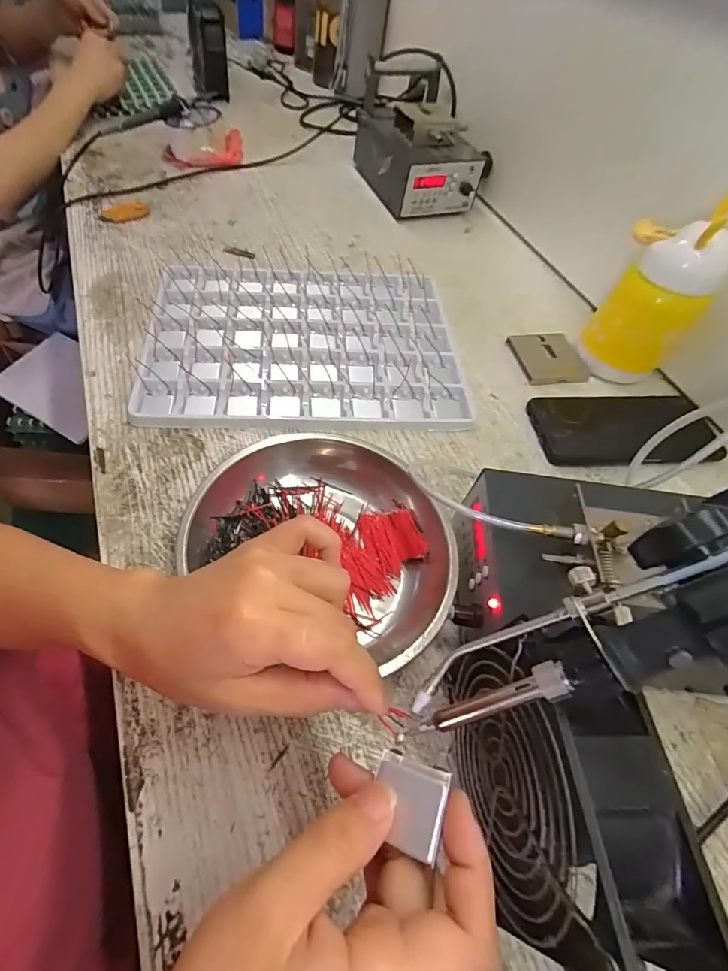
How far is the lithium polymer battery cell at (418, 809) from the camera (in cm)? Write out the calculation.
Endpoints: (385, 750), (434, 867)
Actual span ~ 4.9 cm
Span in the image = sqrt((434 - 385)**2 + (867 - 750)**2) = 127 px
Focal length ~ 450 px
Depth = focal length * actual span / span in the image = 450 * 4.9 / 127 = 17.4 cm
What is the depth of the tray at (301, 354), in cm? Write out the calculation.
Endpoints: (135, 365), (458, 365)
Actual span ~ 33.1 cm
Span in the image = 458 - 135 = 323 px
Depth = focal length * actual span / span in the image = 450 * 33.1 / 323 = 46.1 cm
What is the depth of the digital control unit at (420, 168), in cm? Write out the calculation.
Endpoints: (353, 161), (487, 161)
Actual span ~ 19.3 cm
Span in the image = 487 - 353 = 134 px
Depth = focal length * actual span / span in the image = 450 * 19.3 / 134 = 64.8 cm
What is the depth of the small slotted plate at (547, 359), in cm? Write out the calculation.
Endpoints: (506, 338), (590, 376)
Actual span ~ 9.6 cm
Span in the image = sqrt((590 - 506)**2 + (376 - 338)**2) = 92 px
Depth = focal length * actual span / span in the image = 450 * 9.6 / 92 = 47.0 cm
